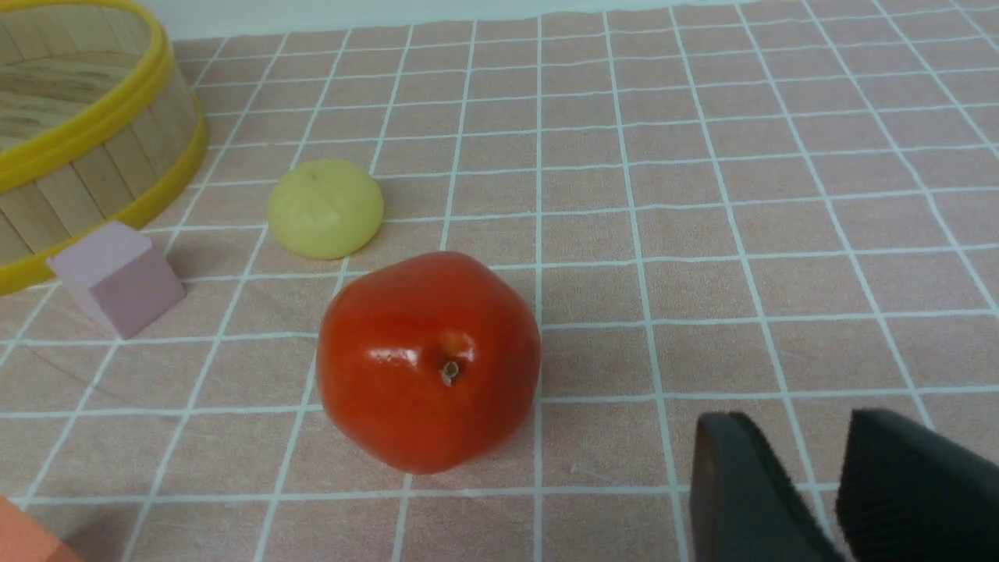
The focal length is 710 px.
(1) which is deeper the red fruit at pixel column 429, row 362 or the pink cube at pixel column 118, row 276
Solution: the pink cube
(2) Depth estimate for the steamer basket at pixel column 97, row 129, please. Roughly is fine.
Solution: 35 cm
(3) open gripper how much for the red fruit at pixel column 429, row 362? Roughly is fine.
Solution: 8 cm
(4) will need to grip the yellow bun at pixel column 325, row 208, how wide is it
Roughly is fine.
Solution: 6 cm
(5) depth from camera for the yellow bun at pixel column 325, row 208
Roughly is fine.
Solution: 34 cm
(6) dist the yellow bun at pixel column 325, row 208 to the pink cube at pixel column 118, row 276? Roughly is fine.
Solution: 9 cm
